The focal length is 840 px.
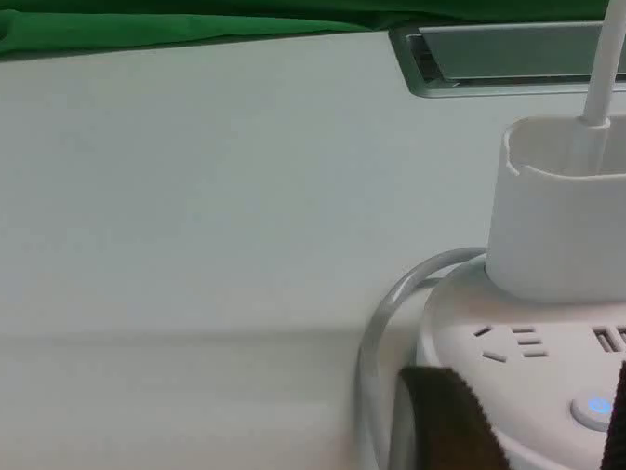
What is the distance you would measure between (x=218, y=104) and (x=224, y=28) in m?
0.10

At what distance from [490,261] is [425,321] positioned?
3.7cm

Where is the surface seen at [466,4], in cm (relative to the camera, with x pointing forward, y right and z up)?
(59.2, 10.5, 15.9)

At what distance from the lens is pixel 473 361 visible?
0.970 feet

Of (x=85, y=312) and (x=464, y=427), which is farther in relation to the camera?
(x=85, y=312)

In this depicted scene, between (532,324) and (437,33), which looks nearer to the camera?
(532,324)

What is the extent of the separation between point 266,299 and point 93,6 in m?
0.32

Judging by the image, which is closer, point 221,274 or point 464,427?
point 464,427

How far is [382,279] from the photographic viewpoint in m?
0.39

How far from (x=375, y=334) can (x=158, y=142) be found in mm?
202

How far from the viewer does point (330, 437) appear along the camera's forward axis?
0.31m

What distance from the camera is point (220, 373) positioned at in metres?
0.34

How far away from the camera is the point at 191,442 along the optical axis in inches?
12.14

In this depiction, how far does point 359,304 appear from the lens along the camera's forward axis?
372 mm

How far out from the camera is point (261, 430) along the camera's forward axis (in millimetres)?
313

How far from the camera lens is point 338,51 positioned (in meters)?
0.58

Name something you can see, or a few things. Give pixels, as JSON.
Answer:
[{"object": "blue-lit button", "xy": [595, 409]}]

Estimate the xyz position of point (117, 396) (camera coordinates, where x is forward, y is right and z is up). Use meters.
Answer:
(0.327, -0.077, -0.064)
